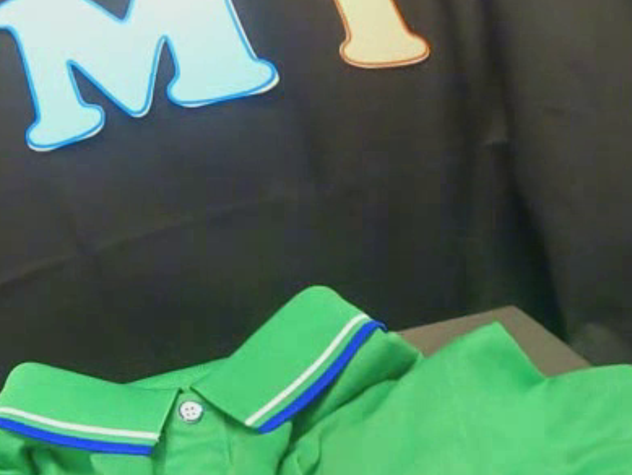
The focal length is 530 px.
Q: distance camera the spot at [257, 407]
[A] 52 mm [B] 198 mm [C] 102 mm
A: B
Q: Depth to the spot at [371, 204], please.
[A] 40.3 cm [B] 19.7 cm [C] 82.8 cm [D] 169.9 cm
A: C
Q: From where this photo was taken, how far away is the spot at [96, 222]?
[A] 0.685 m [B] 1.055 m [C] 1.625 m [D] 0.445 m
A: A
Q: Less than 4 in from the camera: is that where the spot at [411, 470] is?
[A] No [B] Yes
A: A
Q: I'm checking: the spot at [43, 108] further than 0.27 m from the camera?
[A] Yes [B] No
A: A
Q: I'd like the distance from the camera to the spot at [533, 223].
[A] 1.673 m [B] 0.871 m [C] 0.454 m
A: B
